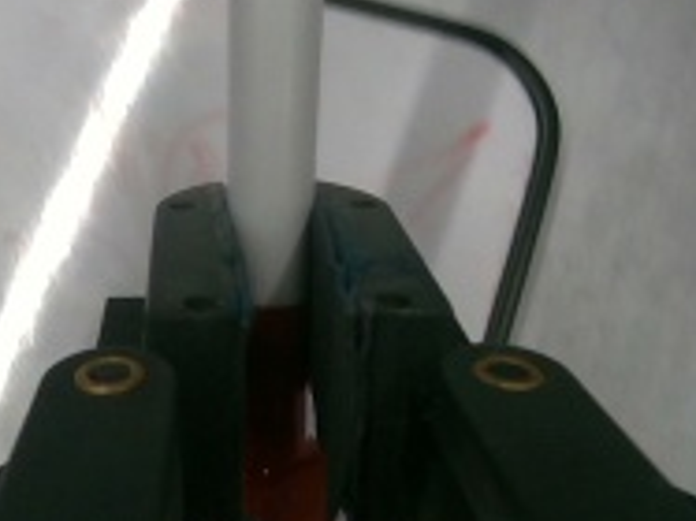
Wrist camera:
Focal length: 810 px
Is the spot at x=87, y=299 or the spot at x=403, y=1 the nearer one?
spot at x=87, y=299
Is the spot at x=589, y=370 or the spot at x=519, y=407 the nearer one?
spot at x=519, y=407
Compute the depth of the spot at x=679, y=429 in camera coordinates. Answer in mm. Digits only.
128
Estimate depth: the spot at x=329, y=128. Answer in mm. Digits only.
135
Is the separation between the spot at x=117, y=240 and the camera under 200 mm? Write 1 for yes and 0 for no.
1
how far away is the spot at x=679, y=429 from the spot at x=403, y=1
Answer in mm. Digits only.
83
